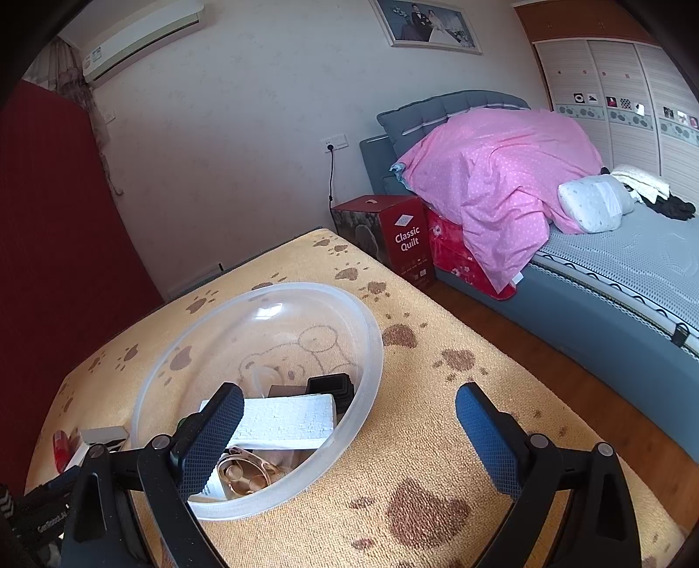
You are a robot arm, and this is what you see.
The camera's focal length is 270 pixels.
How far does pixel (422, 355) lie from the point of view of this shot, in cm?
19.1 centimeters
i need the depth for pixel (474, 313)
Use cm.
119.3 centimeters
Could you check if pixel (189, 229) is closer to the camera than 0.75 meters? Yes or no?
No
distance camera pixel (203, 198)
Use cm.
131.0 centimeters
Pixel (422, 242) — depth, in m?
1.339 meters
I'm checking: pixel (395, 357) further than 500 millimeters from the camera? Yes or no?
No
